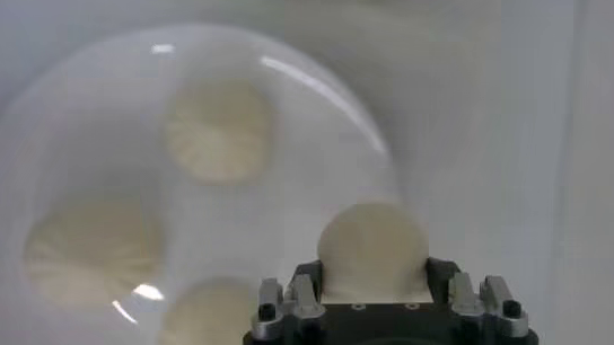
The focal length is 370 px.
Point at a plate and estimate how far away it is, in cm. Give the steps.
Position in the image: (79, 139)
Opposite edges: (57, 68), (220, 275)
Size in the image = sqrt((220 - 57)^2 + (275 - 68)^2) = 263 px
Physical size ≈ 19.2 cm
Depth = focal length * physical size / size in the image = 370 * 19.2 / 263 = 27.0 cm
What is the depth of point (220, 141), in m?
0.307
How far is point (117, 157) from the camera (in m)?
0.284
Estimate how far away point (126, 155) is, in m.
0.286
